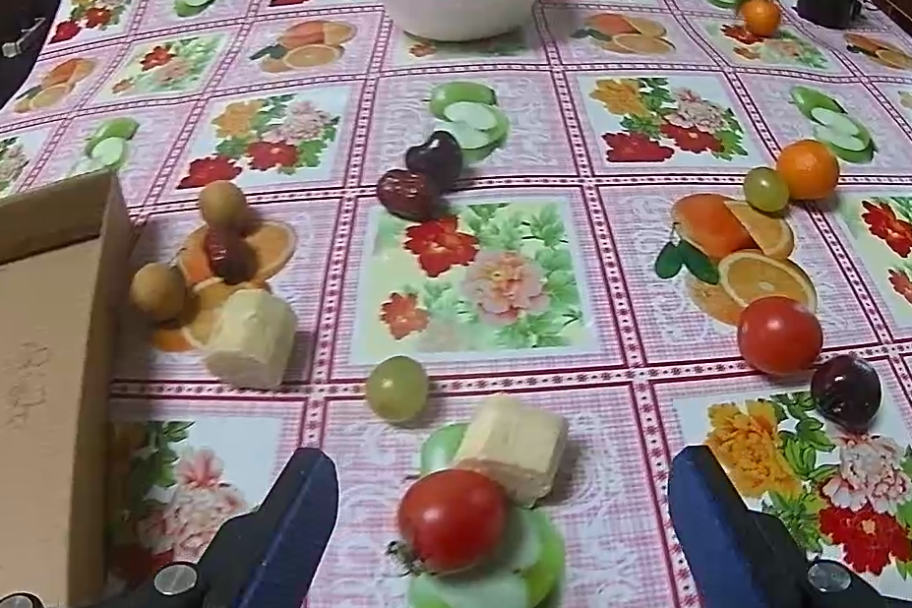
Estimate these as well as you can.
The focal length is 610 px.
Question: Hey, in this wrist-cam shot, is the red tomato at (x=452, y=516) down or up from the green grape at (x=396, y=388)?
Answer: down

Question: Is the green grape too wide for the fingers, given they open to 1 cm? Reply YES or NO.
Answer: YES

